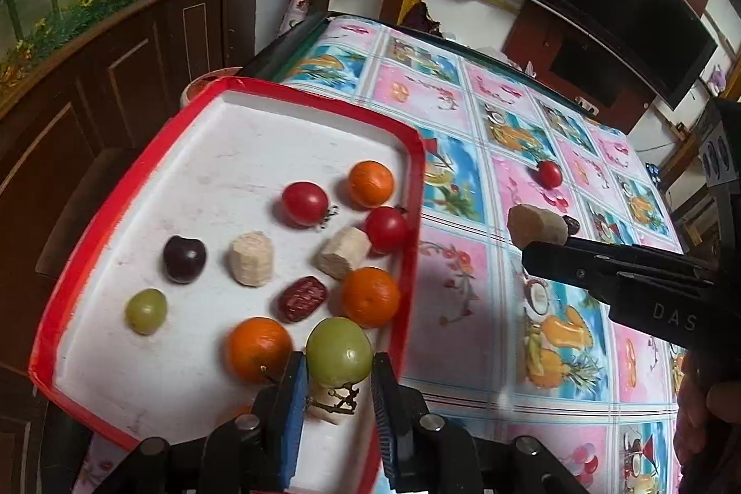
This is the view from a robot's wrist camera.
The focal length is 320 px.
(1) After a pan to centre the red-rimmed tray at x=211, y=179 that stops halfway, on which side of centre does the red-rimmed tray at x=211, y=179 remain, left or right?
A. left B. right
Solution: A
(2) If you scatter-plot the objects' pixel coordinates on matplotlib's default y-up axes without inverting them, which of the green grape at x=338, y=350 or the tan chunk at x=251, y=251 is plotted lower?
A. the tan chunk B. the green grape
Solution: A
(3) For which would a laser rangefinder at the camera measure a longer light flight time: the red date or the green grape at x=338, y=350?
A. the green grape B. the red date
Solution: B
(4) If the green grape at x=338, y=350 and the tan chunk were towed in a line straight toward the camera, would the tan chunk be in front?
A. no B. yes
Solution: A
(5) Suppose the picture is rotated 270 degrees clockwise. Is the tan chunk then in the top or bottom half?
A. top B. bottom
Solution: B
